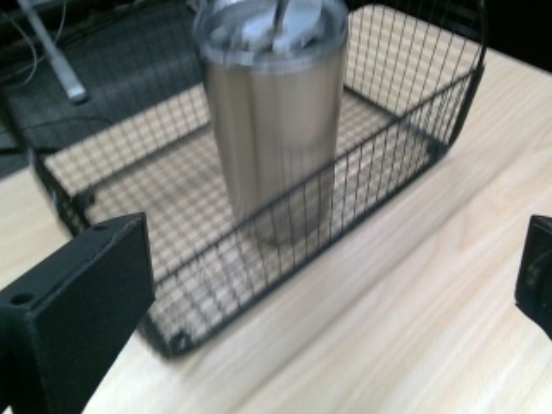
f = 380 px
Input: So is point x=407, y=218 further from the camera than 20 centimeters, would you say?
Output: yes
Input: how far is point x=423, y=302 from point x=138, y=380 in real life
Output: roughly 21.3 centimeters
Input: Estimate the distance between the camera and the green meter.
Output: This photo doesn't show any green meter.
